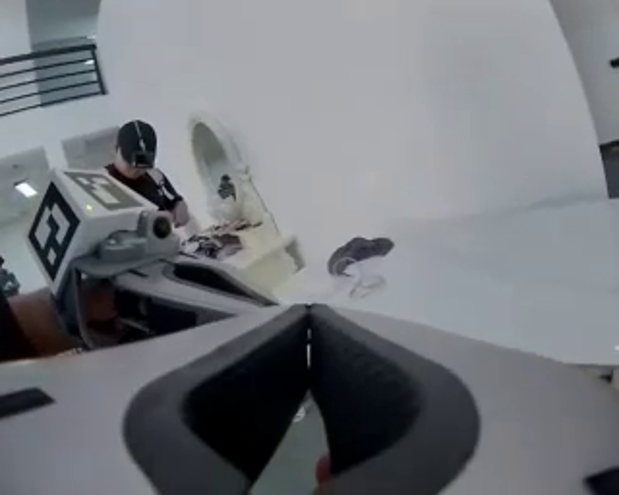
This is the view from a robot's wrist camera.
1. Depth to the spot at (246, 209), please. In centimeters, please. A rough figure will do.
159 cm
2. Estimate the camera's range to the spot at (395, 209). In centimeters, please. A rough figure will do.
99 cm
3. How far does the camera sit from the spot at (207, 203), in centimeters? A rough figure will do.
187 cm
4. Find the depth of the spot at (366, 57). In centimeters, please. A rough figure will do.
76 cm
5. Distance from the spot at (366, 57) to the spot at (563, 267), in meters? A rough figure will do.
0.77 m
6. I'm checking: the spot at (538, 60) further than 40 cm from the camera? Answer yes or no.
yes
